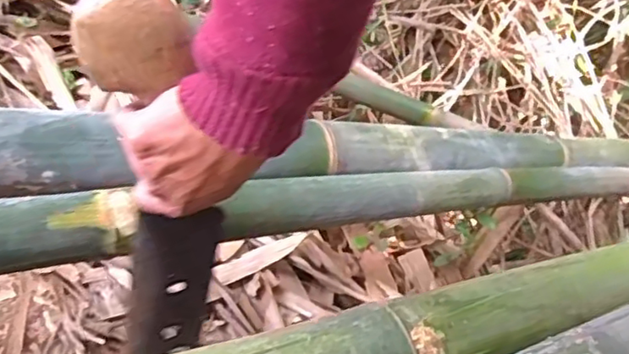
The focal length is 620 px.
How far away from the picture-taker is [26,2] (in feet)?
2.903

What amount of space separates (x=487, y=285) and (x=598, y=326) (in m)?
0.082

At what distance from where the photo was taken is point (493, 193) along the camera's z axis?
0.803 metres

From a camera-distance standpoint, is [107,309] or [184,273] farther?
[107,309]

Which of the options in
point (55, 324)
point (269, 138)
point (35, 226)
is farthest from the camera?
point (55, 324)

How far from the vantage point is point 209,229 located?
0.540m

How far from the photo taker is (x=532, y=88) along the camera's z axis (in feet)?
5.114

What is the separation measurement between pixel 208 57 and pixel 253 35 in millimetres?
32

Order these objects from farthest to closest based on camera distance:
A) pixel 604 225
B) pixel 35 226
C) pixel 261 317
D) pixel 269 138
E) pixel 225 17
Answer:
pixel 604 225
pixel 261 317
pixel 35 226
pixel 269 138
pixel 225 17

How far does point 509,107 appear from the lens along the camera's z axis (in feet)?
5.018

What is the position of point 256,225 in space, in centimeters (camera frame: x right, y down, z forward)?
(-5.3, 4.5, 57.4)

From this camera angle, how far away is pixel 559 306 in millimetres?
483

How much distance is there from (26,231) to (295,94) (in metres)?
0.228

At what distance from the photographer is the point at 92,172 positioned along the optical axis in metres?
0.607

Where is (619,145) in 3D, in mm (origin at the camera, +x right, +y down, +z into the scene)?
(609, -63, 1221)

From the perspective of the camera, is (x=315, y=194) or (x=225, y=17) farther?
(x=315, y=194)

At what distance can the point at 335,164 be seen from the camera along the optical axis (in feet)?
2.577

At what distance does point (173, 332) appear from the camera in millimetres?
556

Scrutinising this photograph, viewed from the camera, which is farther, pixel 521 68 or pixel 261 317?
pixel 521 68

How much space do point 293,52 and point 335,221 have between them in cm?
32.9

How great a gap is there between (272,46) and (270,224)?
28.5 cm

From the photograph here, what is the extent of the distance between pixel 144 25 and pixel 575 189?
766mm

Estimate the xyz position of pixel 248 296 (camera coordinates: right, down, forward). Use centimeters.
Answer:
(-7.4, 13.4, 69.6)
